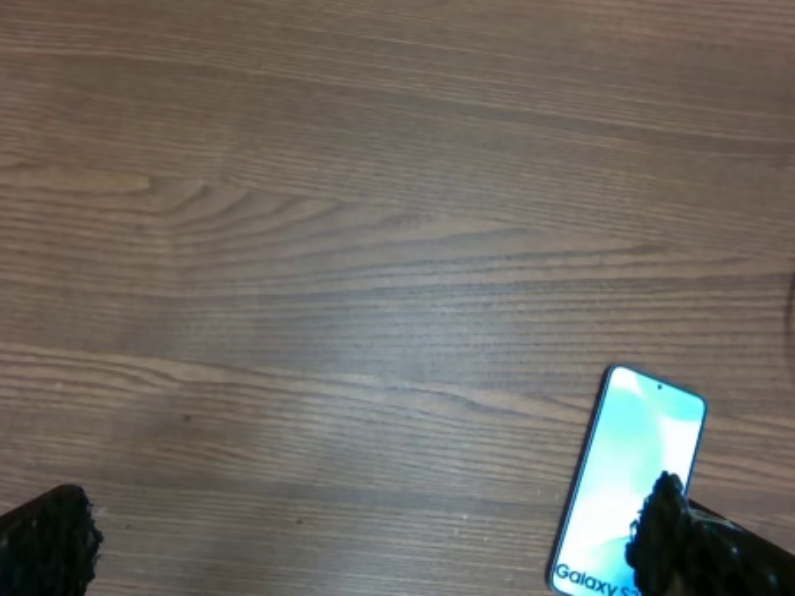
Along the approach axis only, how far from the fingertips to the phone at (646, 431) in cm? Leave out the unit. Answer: 25.0
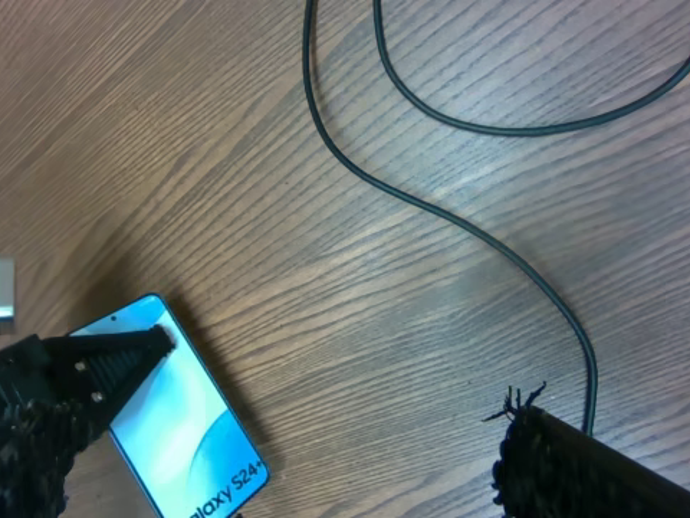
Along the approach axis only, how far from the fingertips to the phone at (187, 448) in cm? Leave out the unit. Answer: 15.4
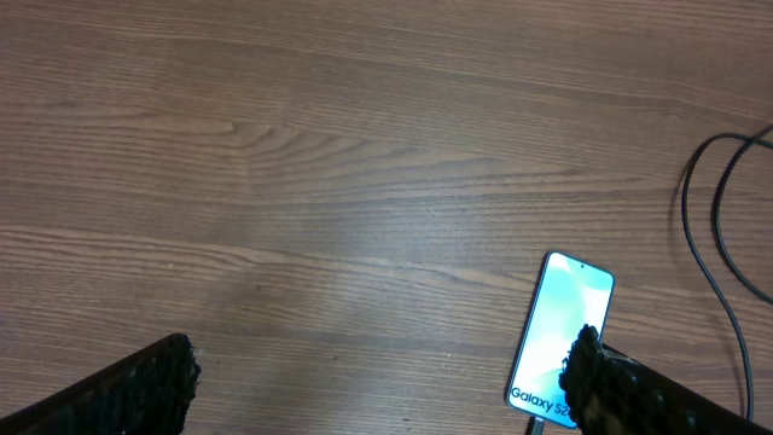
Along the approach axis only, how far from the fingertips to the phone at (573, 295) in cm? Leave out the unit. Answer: 25.1
